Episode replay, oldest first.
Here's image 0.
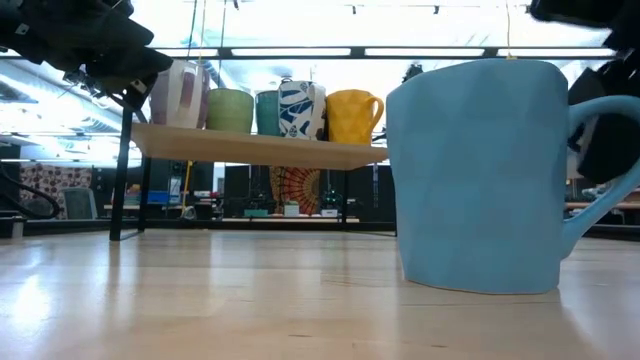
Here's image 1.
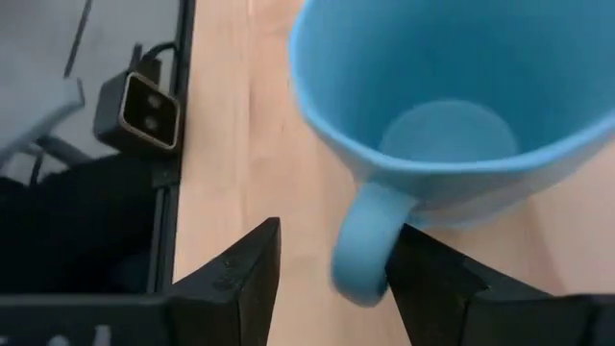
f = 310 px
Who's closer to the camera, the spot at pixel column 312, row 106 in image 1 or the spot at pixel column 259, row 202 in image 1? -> the spot at pixel column 312, row 106 in image 1
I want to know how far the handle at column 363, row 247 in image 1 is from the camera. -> 7.3 centimeters
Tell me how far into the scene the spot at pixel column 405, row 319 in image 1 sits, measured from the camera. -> 8.7 centimeters
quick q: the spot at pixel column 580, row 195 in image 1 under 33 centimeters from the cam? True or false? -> true
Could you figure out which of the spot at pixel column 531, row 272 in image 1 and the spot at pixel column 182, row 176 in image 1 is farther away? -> the spot at pixel column 182, row 176 in image 1
